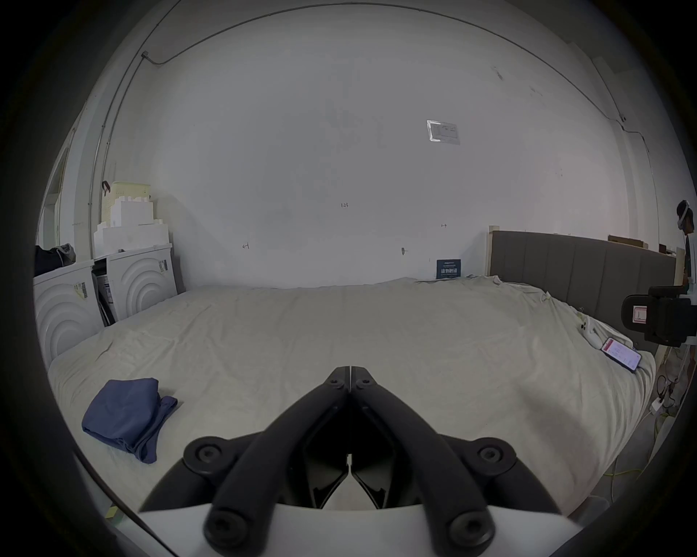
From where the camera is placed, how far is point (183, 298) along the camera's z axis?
943mm

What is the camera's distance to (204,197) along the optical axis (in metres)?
1.12

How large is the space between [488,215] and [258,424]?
1.55 meters

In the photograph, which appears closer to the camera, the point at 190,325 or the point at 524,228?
the point at 190,325

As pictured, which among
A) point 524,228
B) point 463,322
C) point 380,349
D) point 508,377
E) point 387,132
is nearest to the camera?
point 508,377

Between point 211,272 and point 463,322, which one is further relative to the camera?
point 211,272

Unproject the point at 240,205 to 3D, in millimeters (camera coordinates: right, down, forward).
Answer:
(-691, -468, 1143)

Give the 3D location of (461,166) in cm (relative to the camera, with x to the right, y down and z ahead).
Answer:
(72.6, -72.7, 107.5)

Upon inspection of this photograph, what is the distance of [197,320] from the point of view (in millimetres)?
658

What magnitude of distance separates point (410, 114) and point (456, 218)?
2.446 ft

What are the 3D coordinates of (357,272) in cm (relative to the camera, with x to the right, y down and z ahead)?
(4.9, -4.0, 123.2)

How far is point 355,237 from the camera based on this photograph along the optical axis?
3.900 ft

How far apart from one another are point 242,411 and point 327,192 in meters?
1.13

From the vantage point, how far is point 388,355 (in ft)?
1.55

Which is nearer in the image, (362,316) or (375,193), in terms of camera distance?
(362,316)

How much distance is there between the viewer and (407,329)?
588 mm

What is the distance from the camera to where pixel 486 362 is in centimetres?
39.1

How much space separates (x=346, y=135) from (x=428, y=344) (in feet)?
3.93

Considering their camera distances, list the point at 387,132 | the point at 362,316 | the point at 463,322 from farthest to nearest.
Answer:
the point at 387,132 → the point at 362,316 → the point at 463,322

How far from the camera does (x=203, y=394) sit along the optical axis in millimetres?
313

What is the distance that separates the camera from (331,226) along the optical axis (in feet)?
3.86

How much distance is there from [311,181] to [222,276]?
86.5 centimetres

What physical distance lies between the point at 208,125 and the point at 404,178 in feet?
4.81
